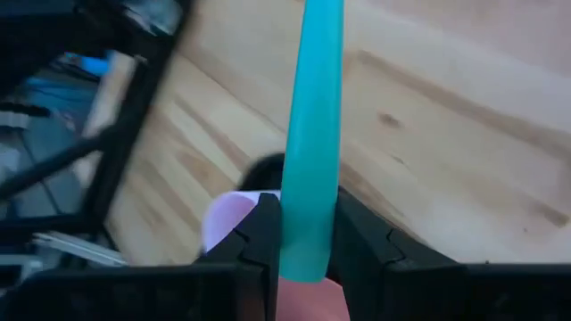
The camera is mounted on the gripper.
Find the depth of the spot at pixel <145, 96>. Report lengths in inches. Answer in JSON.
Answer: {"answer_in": 19.5}
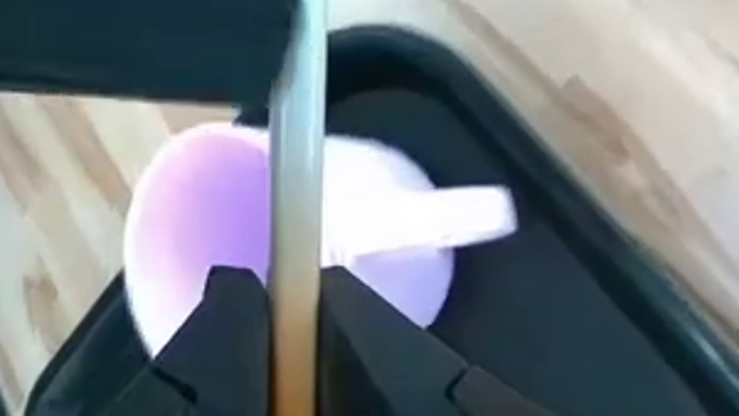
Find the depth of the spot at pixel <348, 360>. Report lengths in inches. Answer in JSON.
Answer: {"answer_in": 3.3}
